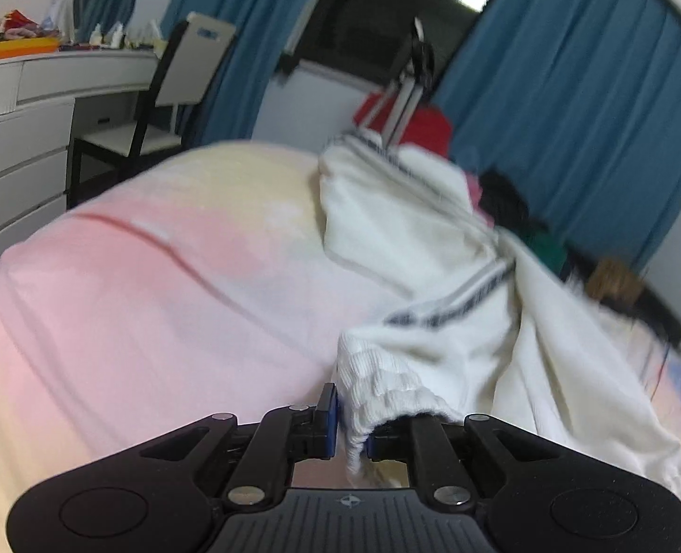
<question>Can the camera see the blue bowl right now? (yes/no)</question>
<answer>no</answer>
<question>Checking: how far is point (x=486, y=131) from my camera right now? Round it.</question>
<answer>1.5 meters</answer>
